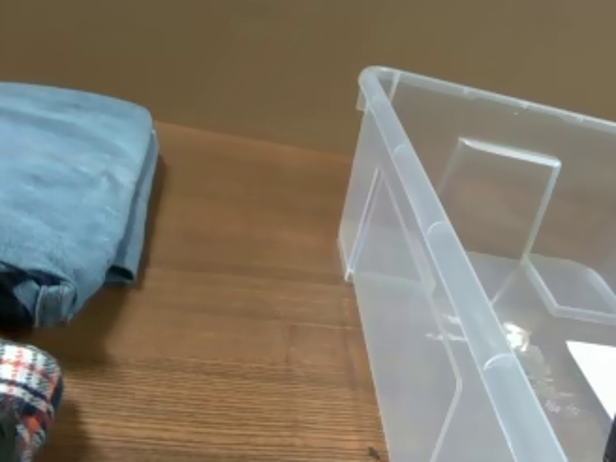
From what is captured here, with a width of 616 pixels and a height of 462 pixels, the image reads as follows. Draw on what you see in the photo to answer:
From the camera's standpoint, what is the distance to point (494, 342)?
0.212 m

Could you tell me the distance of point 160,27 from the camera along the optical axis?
0.553 meters

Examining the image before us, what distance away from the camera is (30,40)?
0.550 meters

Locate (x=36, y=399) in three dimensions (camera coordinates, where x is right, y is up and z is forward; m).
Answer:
(-0.109, -0.068, 0.247)

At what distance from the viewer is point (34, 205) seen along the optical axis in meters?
0.356

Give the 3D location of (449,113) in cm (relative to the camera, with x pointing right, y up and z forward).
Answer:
(11.0, 9.1, 46.7)

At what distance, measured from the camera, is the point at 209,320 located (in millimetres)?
378

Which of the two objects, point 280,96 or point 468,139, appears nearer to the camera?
point 468,139

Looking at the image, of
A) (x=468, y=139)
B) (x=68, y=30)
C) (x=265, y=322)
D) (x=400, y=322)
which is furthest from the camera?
(x=68, y=30)

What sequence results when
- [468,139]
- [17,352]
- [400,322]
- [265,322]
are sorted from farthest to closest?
[468,139] → [265,322] → [400,322] → [17,352]

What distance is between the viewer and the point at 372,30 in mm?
572

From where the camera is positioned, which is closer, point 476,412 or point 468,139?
point 476,412

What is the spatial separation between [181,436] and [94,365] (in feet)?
0.209

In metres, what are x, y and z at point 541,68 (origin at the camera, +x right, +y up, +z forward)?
(0.236, 0.164, 0.607)

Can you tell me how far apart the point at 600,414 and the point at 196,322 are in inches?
10.34

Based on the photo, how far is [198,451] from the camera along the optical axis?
0.974 feet

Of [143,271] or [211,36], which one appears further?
[211,36]

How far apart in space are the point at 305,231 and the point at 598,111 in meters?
0.367

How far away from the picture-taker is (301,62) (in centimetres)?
58.4

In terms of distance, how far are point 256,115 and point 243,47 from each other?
0.227ft

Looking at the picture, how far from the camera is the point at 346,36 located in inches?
22.59

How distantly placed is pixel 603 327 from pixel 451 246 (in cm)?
28.4

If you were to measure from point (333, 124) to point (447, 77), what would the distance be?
12.4cm
